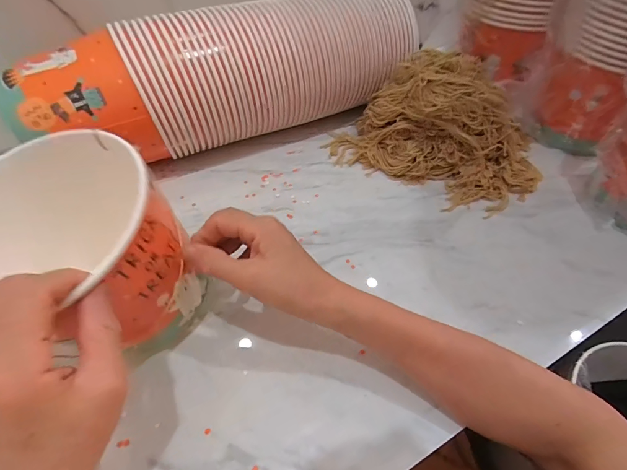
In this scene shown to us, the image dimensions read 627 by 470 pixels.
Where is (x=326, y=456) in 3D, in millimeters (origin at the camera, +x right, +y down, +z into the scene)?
(12, 183, 282)

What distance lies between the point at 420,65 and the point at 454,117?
0.096 m

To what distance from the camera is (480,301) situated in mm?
371

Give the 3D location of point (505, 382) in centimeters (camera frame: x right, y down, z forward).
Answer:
(15.1, 11.6, 25.9)

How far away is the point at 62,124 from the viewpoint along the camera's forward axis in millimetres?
401

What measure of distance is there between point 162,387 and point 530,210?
1.546 feet

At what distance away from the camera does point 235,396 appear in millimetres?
315

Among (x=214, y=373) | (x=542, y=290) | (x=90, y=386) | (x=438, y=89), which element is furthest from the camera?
(x=438, y=89)

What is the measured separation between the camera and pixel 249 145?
55.1cm

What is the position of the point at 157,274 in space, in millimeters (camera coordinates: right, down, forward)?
(-118, 31, 276)

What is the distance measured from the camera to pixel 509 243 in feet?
1.352

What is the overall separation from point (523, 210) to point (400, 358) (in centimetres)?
29.7

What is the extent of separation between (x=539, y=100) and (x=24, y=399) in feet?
2.131

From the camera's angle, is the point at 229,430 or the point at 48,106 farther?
the point at 48,106

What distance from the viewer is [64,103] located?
397 millimetres

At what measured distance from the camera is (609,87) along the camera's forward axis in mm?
416

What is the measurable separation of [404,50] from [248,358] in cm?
48.0

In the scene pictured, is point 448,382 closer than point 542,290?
Yes

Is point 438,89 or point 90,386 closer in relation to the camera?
point 90,386

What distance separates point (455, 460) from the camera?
0.407 meters

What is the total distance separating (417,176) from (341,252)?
0.570ft

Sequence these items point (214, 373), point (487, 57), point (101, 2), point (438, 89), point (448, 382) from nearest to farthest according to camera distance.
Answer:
point (448, 382)
point (214, 373)
point (438, 89)
point (101, 2)
point (487, 57)

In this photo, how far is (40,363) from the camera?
0.184 metres
